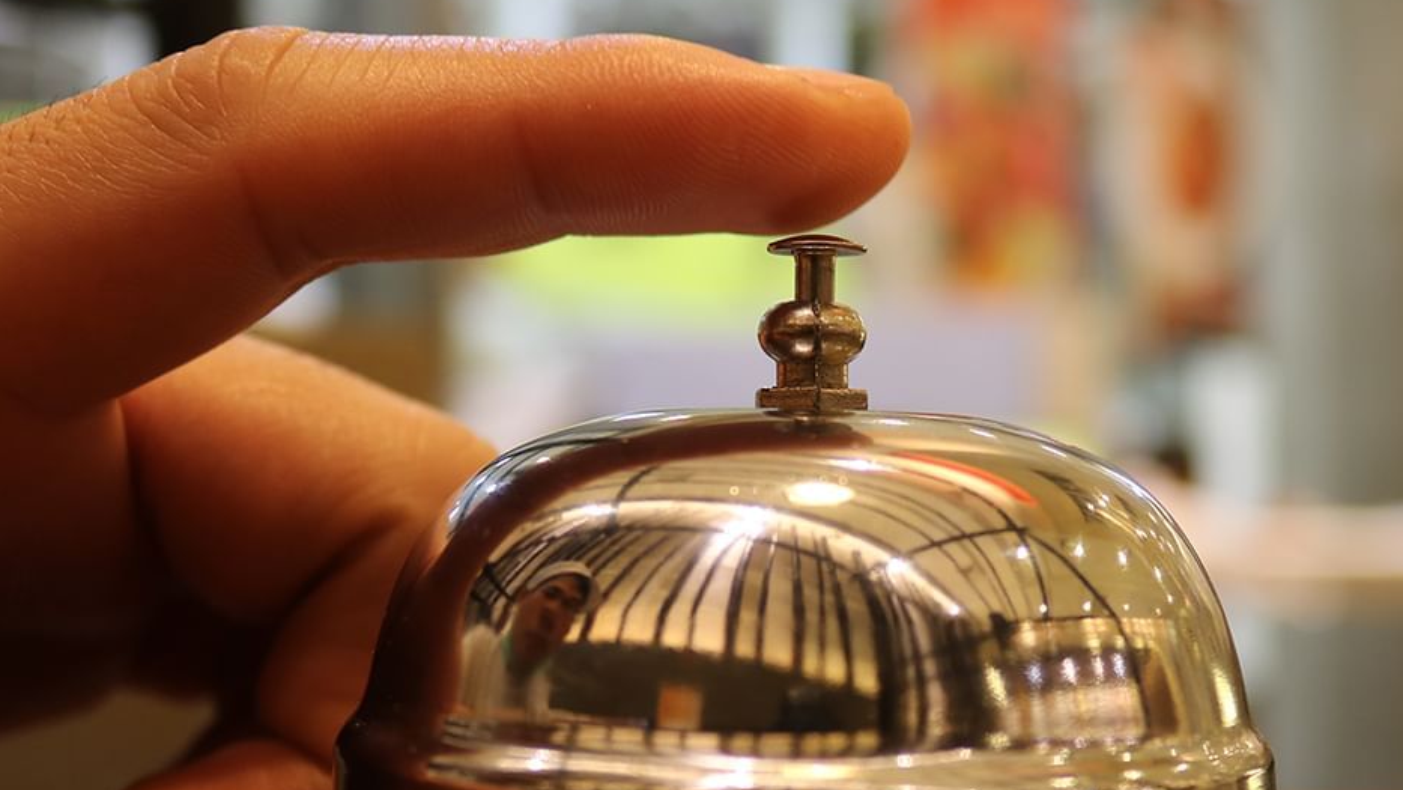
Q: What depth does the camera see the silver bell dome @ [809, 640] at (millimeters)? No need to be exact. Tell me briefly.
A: I'd say 236 millimetres.
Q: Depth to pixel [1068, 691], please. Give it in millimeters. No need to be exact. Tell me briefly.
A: Depth: 243 millimetres.
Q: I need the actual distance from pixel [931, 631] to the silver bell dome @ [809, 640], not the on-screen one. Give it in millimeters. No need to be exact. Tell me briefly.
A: Estimated: 10 millimetres.
